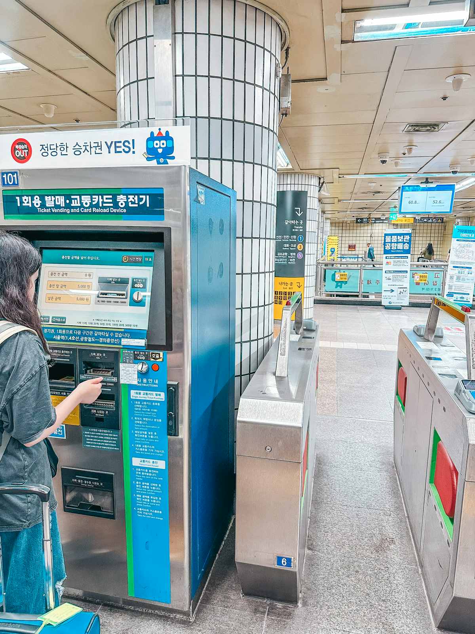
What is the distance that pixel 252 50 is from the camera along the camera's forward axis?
2.30 metres

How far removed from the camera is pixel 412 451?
2369 mm

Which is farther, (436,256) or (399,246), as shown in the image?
(436,256)

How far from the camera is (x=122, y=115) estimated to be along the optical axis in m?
2.48

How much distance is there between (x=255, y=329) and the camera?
2.56m

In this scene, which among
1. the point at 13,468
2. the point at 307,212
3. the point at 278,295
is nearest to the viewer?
the point at 13,468

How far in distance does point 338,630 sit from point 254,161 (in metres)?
2.20

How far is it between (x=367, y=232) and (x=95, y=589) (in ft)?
79.5

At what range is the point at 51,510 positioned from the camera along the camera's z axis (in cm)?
144

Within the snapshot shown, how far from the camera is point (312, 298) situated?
873cm

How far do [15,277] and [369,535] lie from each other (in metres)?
2.10

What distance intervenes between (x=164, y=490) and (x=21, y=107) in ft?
16.1

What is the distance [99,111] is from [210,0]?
3.22m

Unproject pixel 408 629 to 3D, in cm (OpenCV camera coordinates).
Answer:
(67, 122, 171)

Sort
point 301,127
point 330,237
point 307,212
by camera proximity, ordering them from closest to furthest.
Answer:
point 301,127 < point 307,212 < point 330,237

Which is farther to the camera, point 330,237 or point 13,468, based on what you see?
point 330,237

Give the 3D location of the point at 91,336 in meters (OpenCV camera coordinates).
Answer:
(-0.54, 0.07, 1.63)

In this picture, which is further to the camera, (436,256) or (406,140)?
(436,256)

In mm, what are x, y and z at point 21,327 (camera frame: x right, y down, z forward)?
(-605, 31, 1229)

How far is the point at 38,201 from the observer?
1.67m

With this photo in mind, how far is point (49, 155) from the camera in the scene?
5.39ft

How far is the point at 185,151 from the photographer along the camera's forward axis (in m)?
1.52

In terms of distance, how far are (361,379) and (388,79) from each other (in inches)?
119
